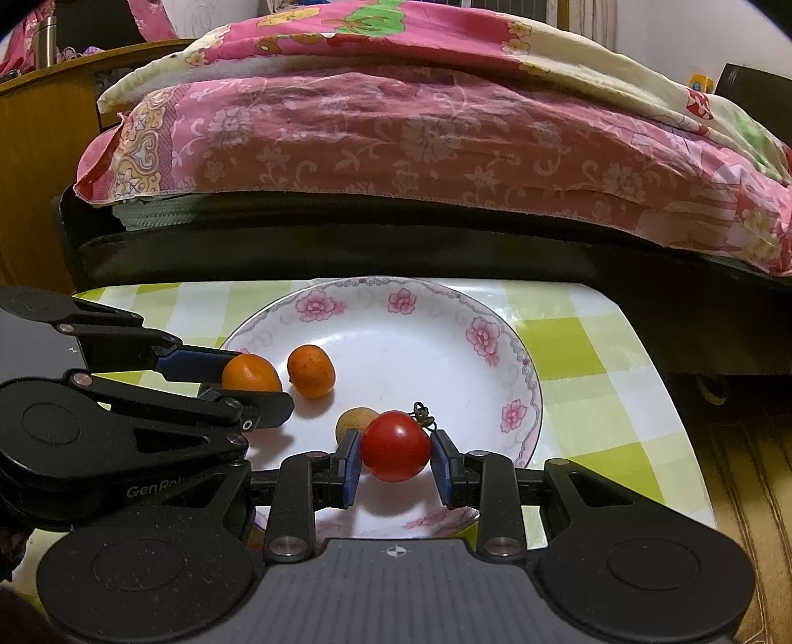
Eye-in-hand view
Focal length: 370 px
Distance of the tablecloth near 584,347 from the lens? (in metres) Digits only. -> 0.237
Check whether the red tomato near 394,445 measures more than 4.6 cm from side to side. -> No
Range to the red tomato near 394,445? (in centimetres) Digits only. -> 12.8
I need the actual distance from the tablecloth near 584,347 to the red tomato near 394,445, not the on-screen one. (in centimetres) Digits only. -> 17.6
